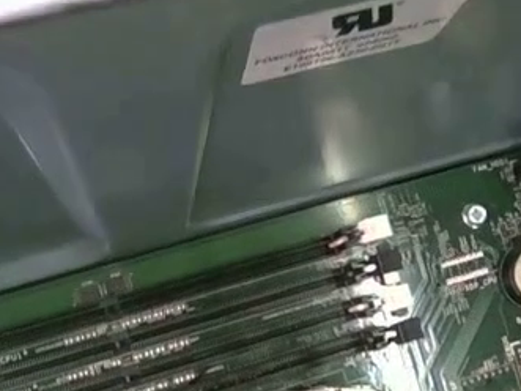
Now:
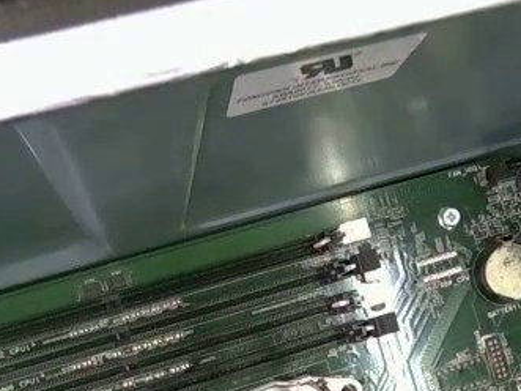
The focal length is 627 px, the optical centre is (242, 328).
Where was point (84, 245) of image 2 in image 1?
[80, 244]
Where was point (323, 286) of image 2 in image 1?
[339, 288]
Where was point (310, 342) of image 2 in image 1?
[326, 350]
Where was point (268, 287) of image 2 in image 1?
[280, 290]
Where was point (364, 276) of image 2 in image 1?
[383, 278]
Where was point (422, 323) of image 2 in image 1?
[446, 330]
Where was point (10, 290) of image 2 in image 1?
[0, 294]
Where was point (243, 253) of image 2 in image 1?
[252, 253]
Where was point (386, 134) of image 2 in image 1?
[415, 118]
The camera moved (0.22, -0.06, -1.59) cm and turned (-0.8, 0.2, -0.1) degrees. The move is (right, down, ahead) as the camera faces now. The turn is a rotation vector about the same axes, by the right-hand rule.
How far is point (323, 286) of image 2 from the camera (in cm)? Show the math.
Match in image 1: (339, 288)
Lens distortion: small
Without the rotation = (339, 288) rotated by (0.8, -0.2, 0.1) degrees = (337, 279)
Parallax in x = 337 − 323 = 14 px
Pixels from centre = 337 − 242 = 95 px
Depth = (focal length × move right − pixels from centre × move ahead) / parallax = (627 × 0.22 − 95 × (-1.59)) / 14 = (137.94 − (-151.05)) / 14 = 288.99 / 14 = 20.6 cm
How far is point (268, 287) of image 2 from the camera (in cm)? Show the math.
Match in image 1: (280, 290)
Lens distortion: small
Without the rotation = (280, 290) rotated by (0.8, -0.2, 0.1) degrees = (278, 281)
Parallax in x = 278 − 268 = 10 px
Pixels from centre = 278 − 242 = 36 px
Depth = (focal length × move right − pixels from centre × move ahead) / parallax = (627 × 0.22 − 36 × (-1.59)) / 10 = (137.94 − (-57.24)) / 10 = 195.18 / 10 = 19.5 cm
